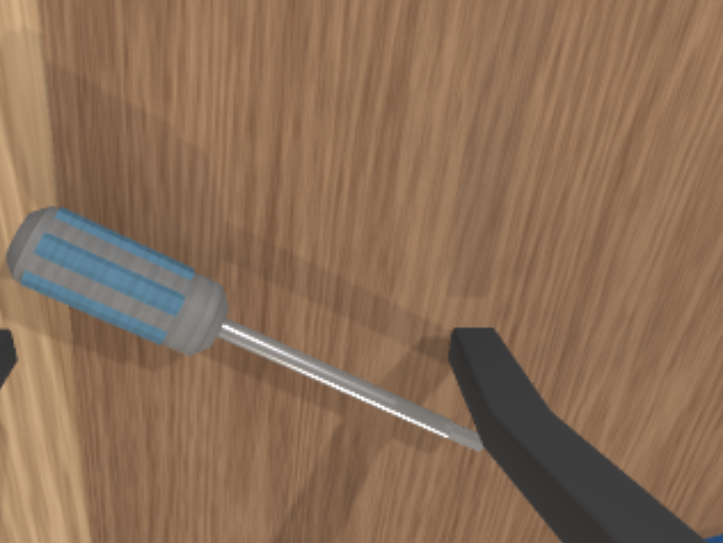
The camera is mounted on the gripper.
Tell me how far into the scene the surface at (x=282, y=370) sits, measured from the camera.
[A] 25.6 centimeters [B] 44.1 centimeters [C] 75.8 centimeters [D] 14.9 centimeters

D

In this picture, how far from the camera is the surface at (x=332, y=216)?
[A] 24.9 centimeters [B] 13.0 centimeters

B

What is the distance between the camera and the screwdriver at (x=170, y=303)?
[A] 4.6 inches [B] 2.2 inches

A

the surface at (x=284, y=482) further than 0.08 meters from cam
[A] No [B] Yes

B

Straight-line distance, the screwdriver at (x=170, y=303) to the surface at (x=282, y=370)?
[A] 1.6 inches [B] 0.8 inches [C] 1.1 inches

A

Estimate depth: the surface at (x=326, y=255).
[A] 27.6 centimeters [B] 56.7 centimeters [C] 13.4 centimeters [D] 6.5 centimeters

C

